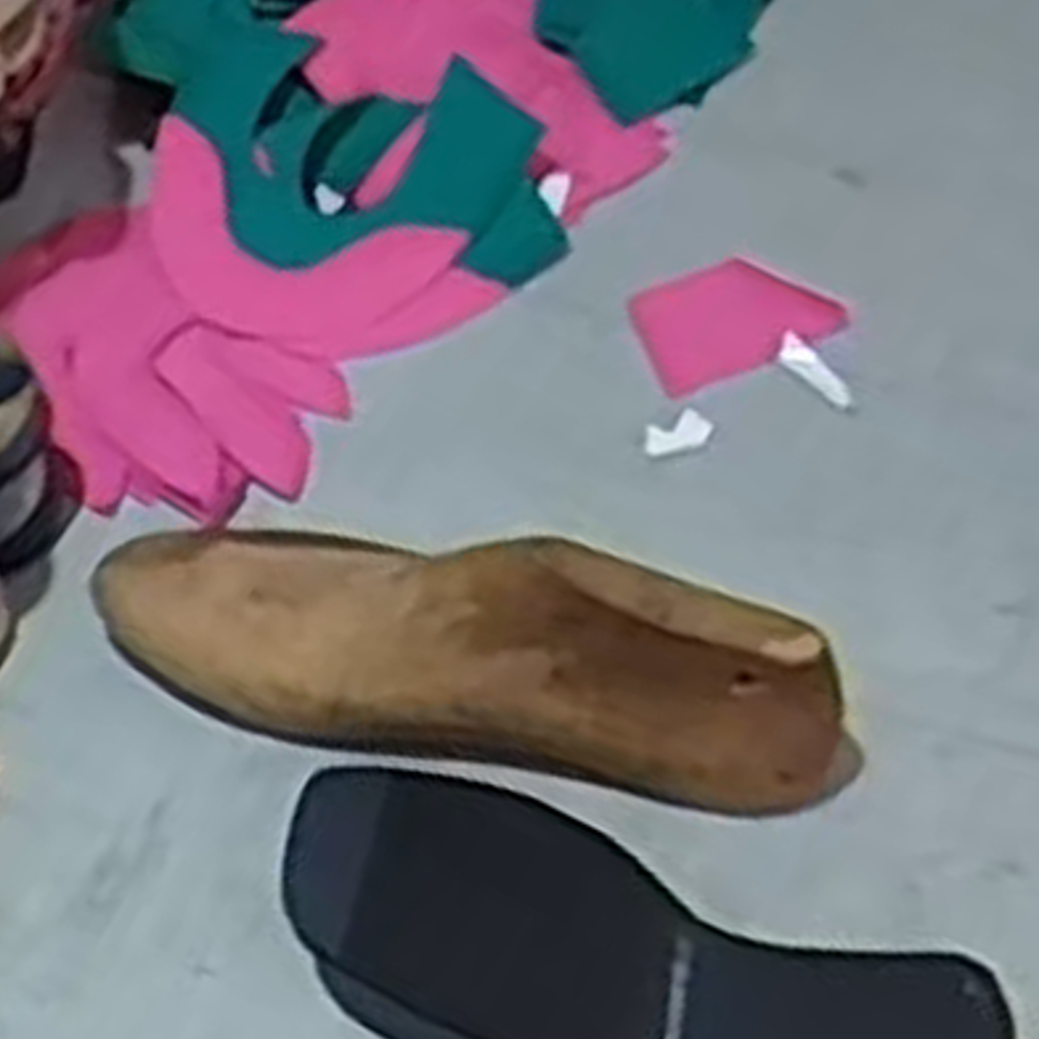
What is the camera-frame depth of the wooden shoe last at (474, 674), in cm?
67.9
